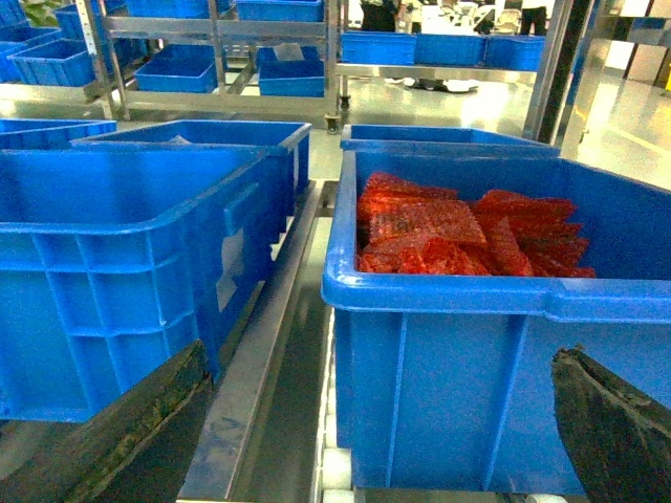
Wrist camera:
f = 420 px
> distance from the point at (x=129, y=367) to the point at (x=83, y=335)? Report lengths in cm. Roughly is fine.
I'd say 4 cm.
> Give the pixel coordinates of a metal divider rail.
(x=263, y=367)
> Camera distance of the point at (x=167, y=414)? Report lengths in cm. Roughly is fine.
Its depth is about 8 cm.
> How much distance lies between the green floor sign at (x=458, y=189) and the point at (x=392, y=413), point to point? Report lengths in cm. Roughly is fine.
I can't find the green floor sign in this picture.
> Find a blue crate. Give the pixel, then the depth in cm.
(x=493, y=357), 24 cm
